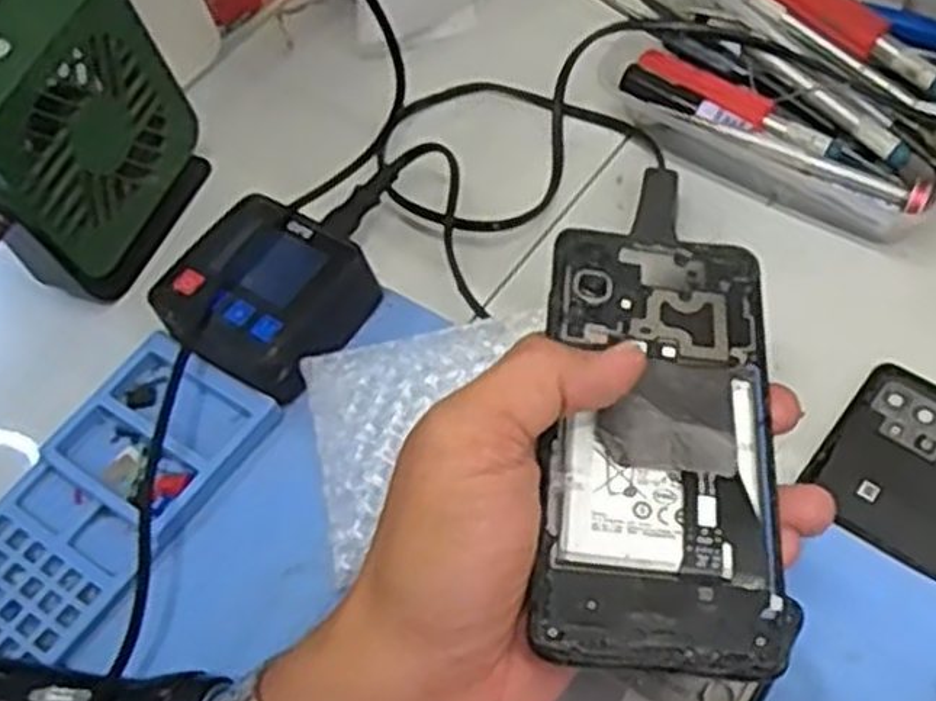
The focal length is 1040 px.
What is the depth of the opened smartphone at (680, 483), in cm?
32.8
